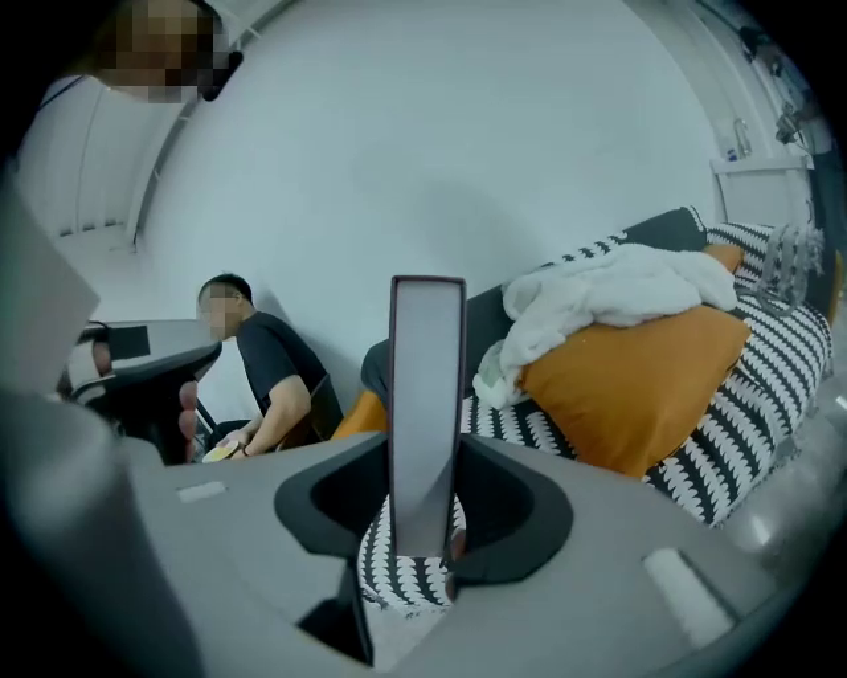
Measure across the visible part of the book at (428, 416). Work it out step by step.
Actual size ≈ 3.3 cm
Edges: (391, 416), (459, 416)
Apparent size = 459 - 391 = 68 px
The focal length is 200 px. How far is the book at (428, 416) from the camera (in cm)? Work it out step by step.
Distance = focal length * actual size / apparent size = 200 * 3.3 / 68 = 9.7 cm
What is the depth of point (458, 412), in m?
0.094
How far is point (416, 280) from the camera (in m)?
0.092
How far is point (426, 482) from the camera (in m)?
0.093
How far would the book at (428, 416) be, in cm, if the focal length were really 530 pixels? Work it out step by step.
Distance = focal length * actual size / apparent size = 530 * 3.3 / 68 = 25.7 cm
